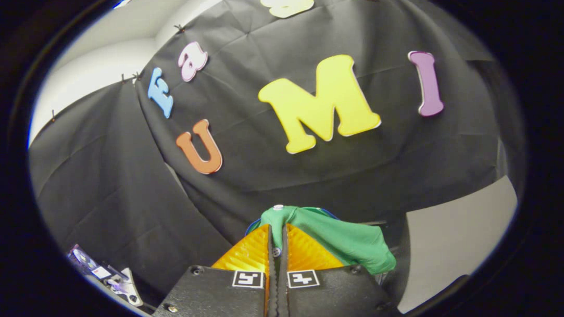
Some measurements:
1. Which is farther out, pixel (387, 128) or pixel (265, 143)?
pixel (265, 143)
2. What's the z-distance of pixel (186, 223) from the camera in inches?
approximately 32.7 inches
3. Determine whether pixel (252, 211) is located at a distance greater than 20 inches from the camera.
yep
